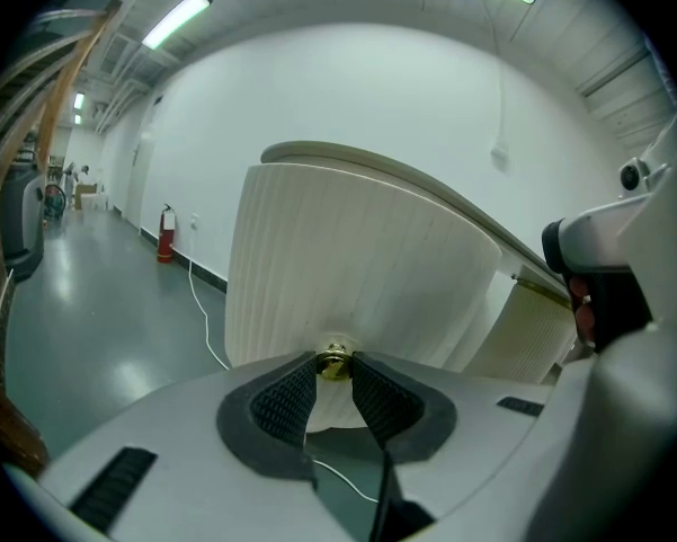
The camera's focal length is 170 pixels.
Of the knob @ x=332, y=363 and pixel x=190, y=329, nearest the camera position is the knob @ x=332, y=363.
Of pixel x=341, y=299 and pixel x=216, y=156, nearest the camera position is pixel x=341, y=299.
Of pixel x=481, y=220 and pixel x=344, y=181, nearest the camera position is pixel x=344, y=181.
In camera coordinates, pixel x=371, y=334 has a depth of 0.106 m.
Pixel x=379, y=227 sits 0.095 m from the camera.
